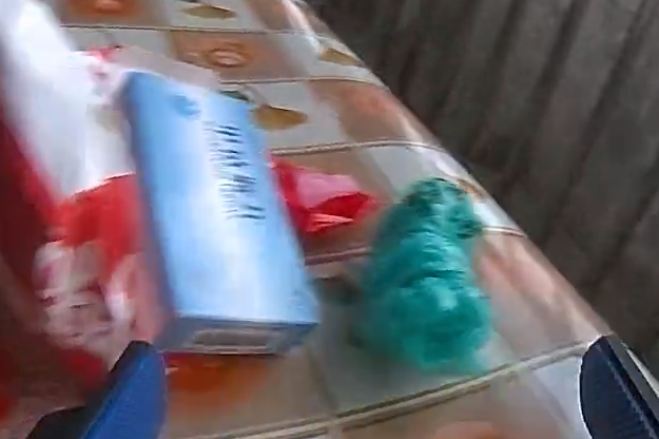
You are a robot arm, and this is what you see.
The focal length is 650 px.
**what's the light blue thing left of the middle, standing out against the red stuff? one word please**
box

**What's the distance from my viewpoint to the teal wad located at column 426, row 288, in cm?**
26.7 centimeters

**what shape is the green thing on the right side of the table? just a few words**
an irregular, bunched-up lump

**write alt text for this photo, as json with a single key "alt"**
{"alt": "a blurry view of a blue box, a bunched-up teal item and red packaging on a tile-patterned surface"}

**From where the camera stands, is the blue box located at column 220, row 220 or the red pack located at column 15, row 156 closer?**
The red pack

